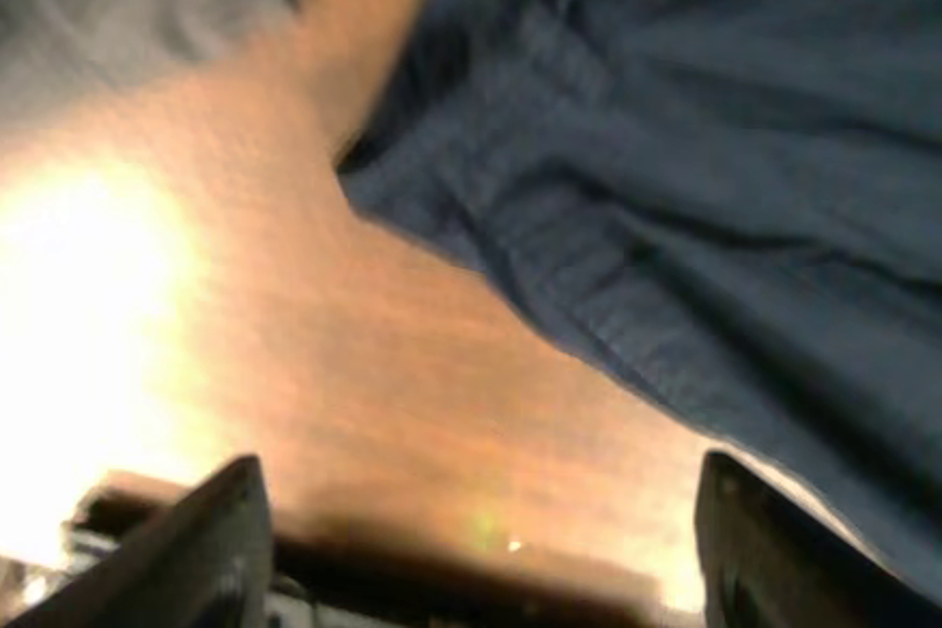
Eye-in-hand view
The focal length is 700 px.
Query: Is the separation between the garment @ (x=775, y=121) and the tool tip below 3.4 in? (yes/no)
Result: no
